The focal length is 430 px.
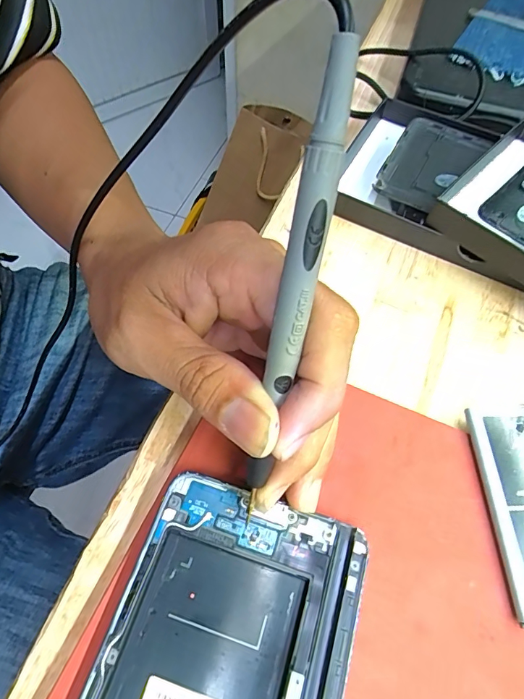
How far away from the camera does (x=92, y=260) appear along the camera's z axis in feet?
0.627

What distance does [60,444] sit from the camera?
0.395 m

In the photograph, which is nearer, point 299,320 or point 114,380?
point 299,320

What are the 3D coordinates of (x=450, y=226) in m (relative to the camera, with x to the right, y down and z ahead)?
(0.096, -0.062, 0.219)

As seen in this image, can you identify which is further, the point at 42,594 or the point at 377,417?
the point at 42,594

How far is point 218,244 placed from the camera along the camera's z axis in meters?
0.136

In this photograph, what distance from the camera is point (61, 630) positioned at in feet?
0.496

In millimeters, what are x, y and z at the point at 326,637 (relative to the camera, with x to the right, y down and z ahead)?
(21, 95, 144)

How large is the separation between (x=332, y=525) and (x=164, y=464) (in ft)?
0.236

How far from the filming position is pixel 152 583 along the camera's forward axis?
0.150 metres

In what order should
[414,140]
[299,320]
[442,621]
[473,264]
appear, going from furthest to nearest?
[414,140]
[473,264]
[442,621]
[299,320]

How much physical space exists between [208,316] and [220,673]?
0.116m

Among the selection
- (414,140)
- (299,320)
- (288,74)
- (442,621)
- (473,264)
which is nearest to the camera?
(299,320)

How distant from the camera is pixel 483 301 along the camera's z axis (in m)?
0.229

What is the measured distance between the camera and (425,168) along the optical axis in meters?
0.255

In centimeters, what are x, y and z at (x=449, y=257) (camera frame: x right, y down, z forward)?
(10.3, -5.0, 23.8)

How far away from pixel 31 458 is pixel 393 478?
32.1 centimetres

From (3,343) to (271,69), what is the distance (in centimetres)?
74.2

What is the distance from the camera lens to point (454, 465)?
0.583 ft

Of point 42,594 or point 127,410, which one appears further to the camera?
point 127,410

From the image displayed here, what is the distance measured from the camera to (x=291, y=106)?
2.733ft

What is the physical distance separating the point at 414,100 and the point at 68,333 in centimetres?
32.9

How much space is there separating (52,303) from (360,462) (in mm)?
335
